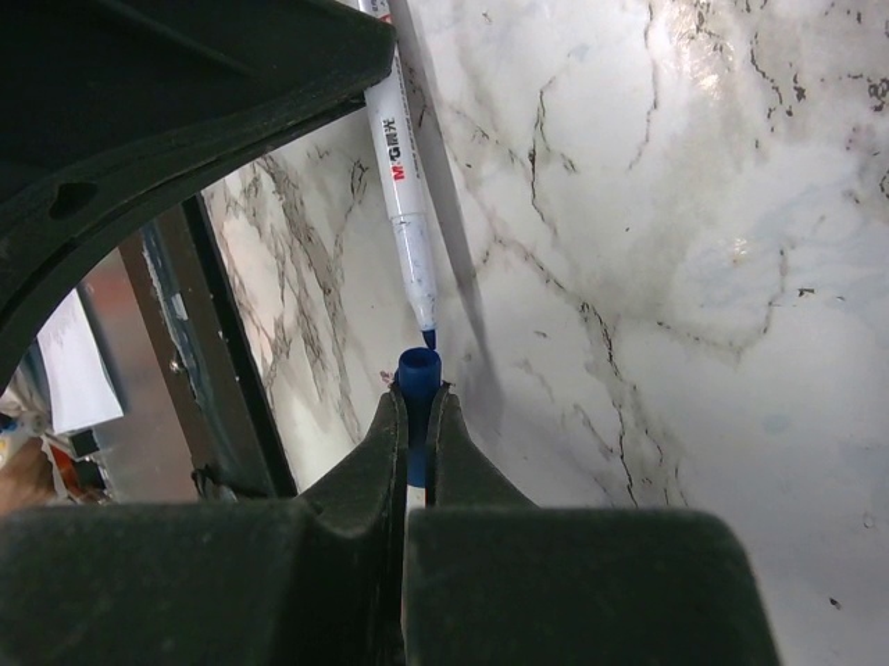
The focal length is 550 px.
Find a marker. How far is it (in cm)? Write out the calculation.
Position in the image: (386, 97)
Endpoints: (383, 81), (431, 348)
Size in pixels = sqrt((431 - 383)^2 + (348 - 81)^2) = 271 px
True size ≈ 6.7 cm
Depth = focal length * true size / size in pixels = 550 * 6.7 / 271 = 13.6 cm
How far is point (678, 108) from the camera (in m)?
0.10
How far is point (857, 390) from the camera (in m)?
0.09
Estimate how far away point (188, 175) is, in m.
0.12
